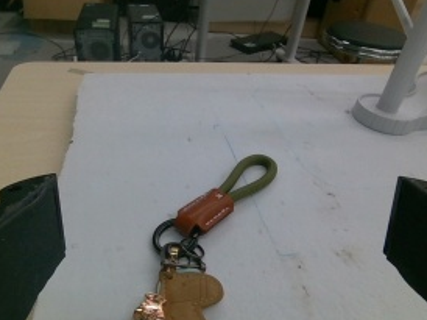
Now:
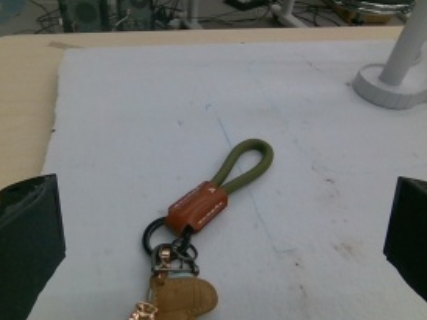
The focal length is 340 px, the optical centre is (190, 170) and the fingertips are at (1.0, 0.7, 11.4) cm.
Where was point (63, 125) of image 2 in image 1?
[80, 137]
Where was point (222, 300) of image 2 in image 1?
[227, 295]
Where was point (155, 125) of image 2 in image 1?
[165, 140]
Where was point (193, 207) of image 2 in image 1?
[201, 210]
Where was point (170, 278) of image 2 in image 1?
[178, 273]
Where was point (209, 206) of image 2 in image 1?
[216, 210]
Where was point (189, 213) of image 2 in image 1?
[197, 215]
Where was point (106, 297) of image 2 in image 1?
[116, 288]
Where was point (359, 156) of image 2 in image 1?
[358, 174]
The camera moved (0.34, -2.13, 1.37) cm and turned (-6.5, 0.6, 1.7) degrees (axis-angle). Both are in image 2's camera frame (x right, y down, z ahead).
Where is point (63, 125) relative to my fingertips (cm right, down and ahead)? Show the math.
In image 1: (80, 137)
Lens distortion: small
Corrected for the turn = (80, 137) rotated by (6.5, -0.6, -1.7) degrees = (73, 101)
Parallax in y = 101 - 125 = -24 px
Pixels from centre = 101 - 170 = -69 px
Depth = (focal length * move down - pixels from centre * move ahead) / parallax = (340 * (-2.13) - (-69) * 1.37) / (-24) = (-724.2 - (-94.53)) / (-24) = -629.67 / (-24) = 26.2 cm
Right of the camera = (x - centre x) * depth / focal length = (63 - 190) * 26.2 / 340 = -9.8 cm
Down from the camera = (y - centre y) * depth / focal length = (125 - 170) * 26.2 / 340 = -3.5 cm
Offset = (right, down, depth) - fingertips = (-9.8, -3.5, 26.2) - (1.0, 0.7, 11.4) = (-10.8, -4.2, 14.8) cm
Between the fingers? no
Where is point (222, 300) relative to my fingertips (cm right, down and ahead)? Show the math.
In image 1: (227, 295)
Lens distortion: small
Corrected for the turn = (227, 295) rotated by (6.5, -0.6, -1.7) degrees = (225, 252)
Parallax in y = 252 - 300 = -48 px
Pixels from centre = 252 - 170 = 82 px
Depth = (focal length * move down - pixels from centre * move ahead) / parallax = (340 * (-2.13) - 82 * 1.37) / (-48) = (-724.2 - 112.34) / (-48) = -836.54 / (-48) = 17.4 cm
Right of the camera = (x - centre x) * depth / focal length = (222 - 190) * 17.4 / 340 = 1.6 cm
Down from the camera = (y - centre y) * depth / focal length = (300 - 170) * 17.4 / 340 = 6.7 cm
Offset = (right, down, depth) - fingertips = (1.6, 6.7, 17.4) - (1.0, 0.7, 11.4) = (0.6, 6.0, 6.0) cm
Between the fingers? no
